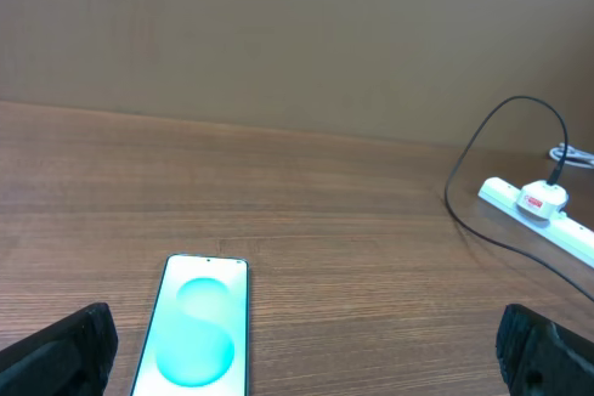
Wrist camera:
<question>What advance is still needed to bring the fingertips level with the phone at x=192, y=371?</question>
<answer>Close to 0.102m.</answer>
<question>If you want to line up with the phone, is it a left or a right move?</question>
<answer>Left.</answer>
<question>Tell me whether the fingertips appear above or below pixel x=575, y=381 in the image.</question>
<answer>In the image, the fingertips are above pixel x=575, y=381.</answer>
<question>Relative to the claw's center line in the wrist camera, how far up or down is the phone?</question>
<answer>0.145m down in the tool frame.</answer>
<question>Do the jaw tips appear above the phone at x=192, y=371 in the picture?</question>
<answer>Yes.</answer>
